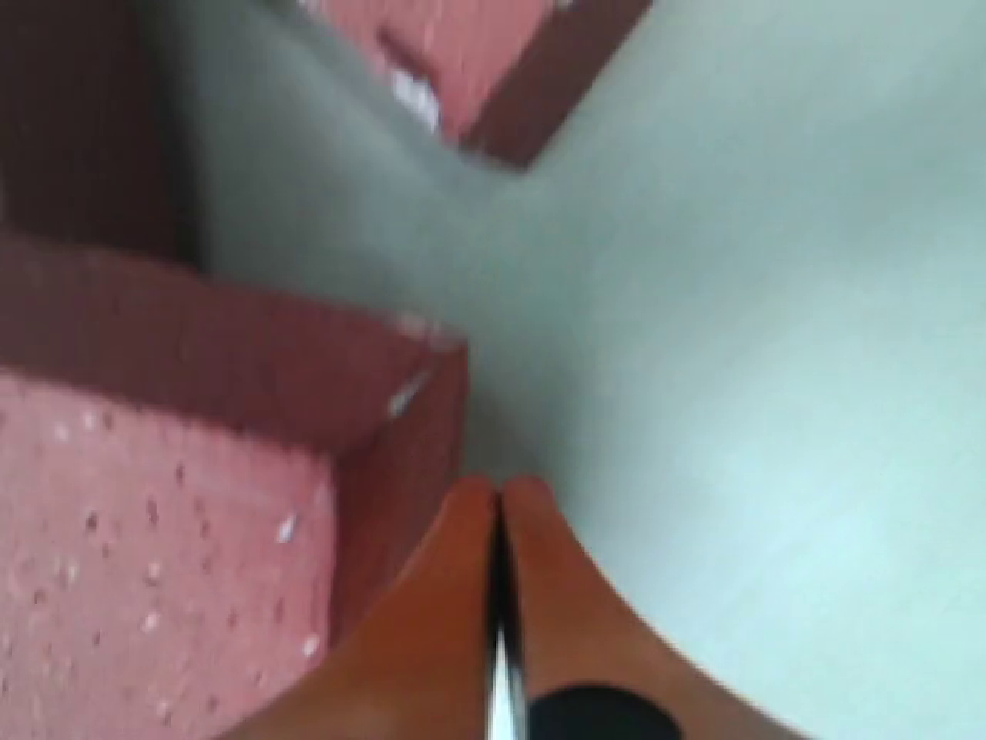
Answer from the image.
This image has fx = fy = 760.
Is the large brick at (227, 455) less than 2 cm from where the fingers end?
No
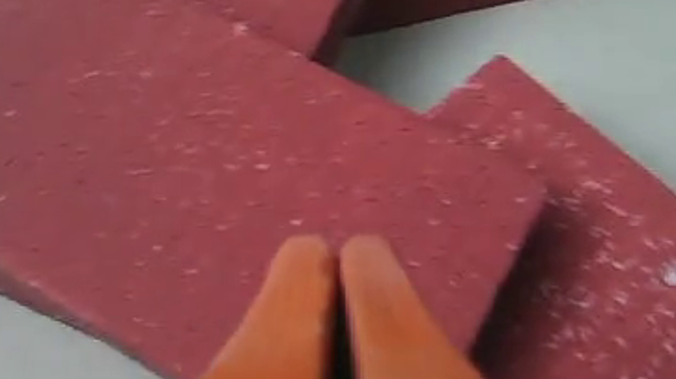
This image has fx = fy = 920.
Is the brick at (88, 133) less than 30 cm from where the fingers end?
Yes
